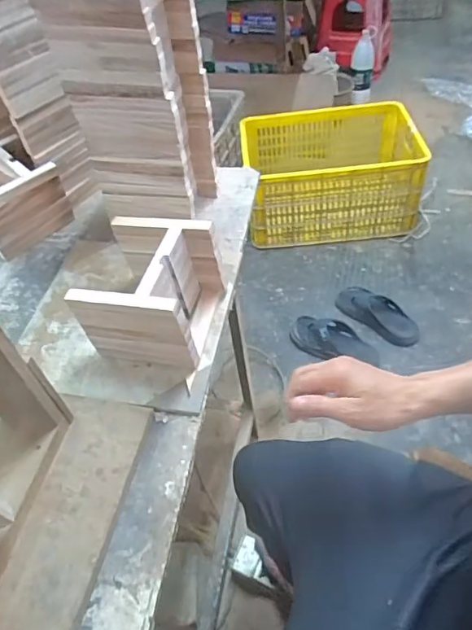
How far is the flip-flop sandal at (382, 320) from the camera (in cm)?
151.9
